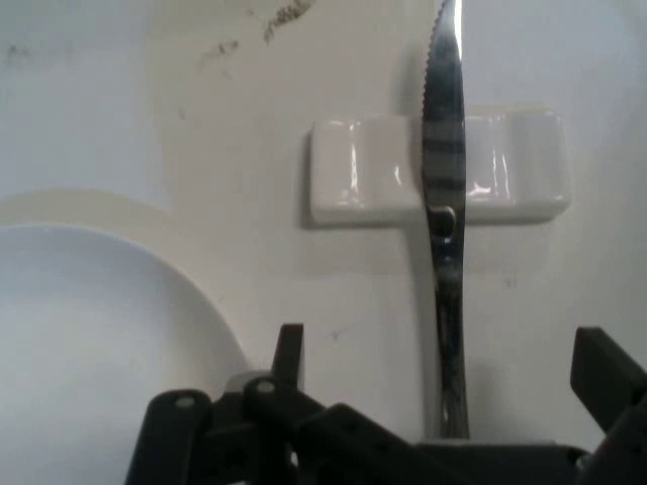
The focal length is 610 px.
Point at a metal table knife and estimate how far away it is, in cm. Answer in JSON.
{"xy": [443, 113], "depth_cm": 24.8}
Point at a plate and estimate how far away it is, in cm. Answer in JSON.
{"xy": [106, 328], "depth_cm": 25.0}
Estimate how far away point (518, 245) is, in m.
0.257
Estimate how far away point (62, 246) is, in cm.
24.0
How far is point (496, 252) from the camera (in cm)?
25.6
